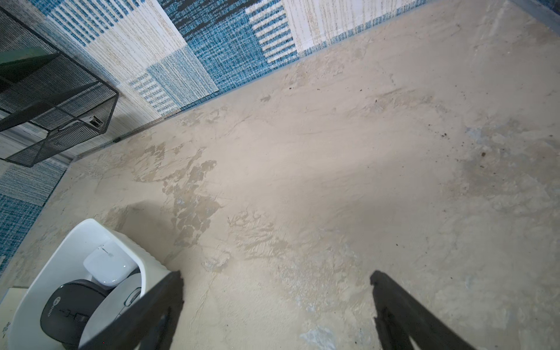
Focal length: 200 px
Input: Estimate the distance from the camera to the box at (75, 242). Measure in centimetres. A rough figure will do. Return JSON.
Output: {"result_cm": 32}
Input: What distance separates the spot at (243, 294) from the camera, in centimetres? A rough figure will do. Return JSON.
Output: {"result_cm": 23}
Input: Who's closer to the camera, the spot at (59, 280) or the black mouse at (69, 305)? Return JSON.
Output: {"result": "black mouse at (69, 305)"}
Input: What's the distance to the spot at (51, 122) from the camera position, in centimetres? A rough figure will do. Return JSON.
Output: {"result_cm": 58}
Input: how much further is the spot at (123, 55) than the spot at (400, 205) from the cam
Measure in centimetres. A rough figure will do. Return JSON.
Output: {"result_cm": 23}
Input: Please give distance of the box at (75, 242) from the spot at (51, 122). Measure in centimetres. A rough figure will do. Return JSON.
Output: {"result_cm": 49}
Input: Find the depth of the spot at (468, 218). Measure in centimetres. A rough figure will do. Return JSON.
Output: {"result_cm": 18}
